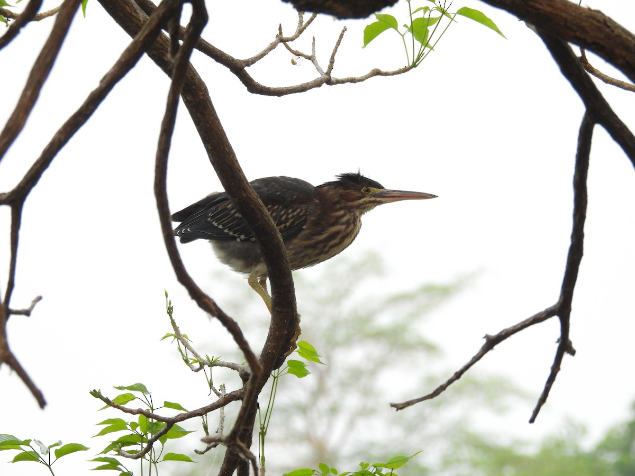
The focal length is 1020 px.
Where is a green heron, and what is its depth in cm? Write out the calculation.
Location: (294, 220)
Endpoints: (181, 241), (435, 195)
Apparent size = √((435 − 181)² + (241 − 195)²) = 258 px
Real size ≈ 33.0 cm
Depth = focal length × real size ÷ apparent size = 1020 × 33.0 ÷ 258 = 130.5 cm
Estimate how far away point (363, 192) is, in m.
1.355
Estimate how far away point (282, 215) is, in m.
1.284
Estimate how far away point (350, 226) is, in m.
1.324
